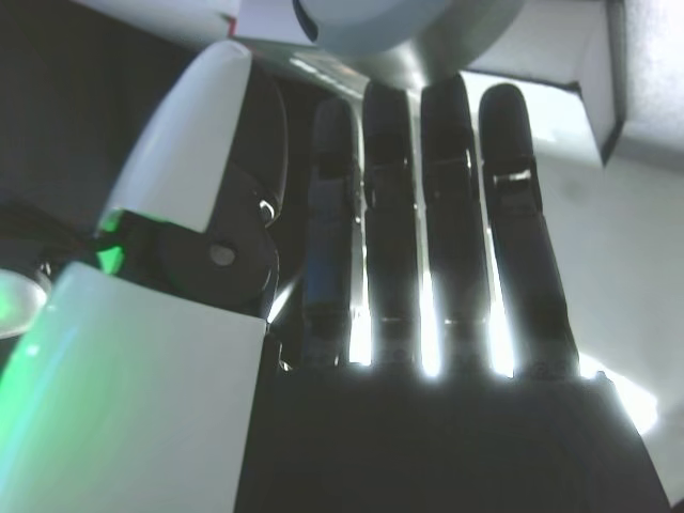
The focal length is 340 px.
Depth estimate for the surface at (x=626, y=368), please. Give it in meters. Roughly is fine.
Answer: 0.35 m
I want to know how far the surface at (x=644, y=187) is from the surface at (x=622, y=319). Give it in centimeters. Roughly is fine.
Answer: 14 cm
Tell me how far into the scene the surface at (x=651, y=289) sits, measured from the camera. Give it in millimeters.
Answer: 333 mm
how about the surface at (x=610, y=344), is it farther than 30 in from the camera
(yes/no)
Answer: No
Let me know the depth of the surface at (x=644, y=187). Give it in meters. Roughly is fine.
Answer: 0.32 m
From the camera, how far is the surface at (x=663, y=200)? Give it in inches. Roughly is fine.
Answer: 12 in
